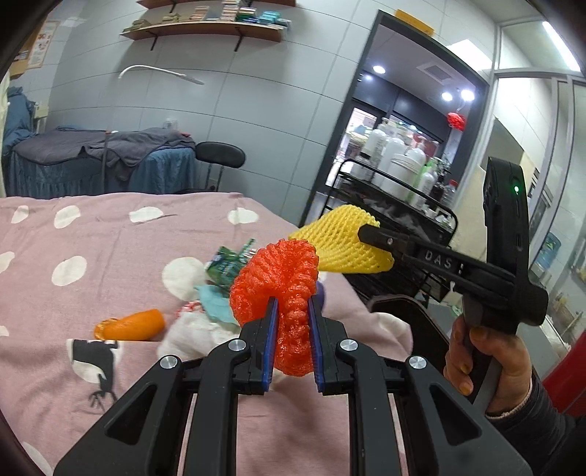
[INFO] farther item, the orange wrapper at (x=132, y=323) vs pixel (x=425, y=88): Pixel (x=425, y=88).
